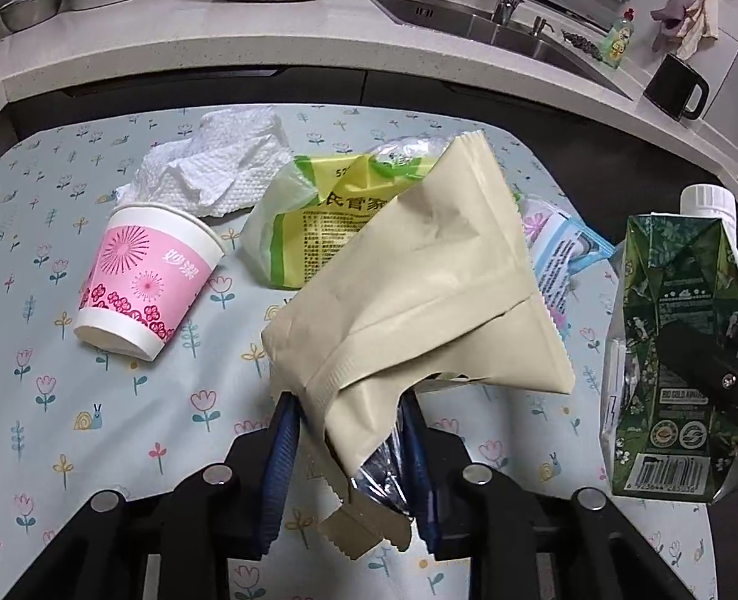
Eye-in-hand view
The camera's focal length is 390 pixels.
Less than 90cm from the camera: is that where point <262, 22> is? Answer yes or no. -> Yes.
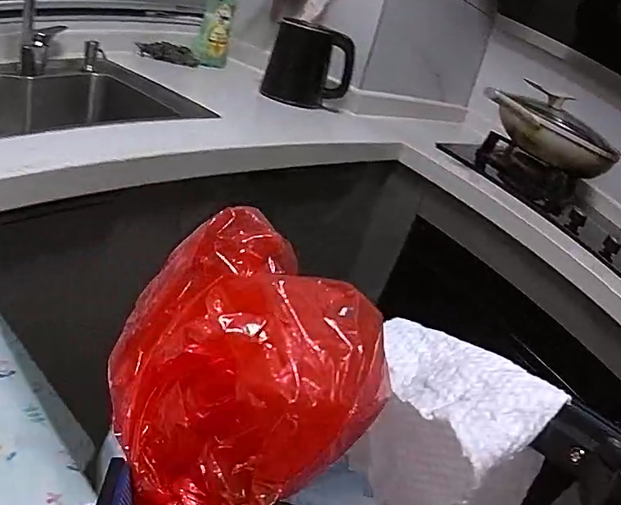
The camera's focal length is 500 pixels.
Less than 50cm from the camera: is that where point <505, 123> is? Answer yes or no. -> No.
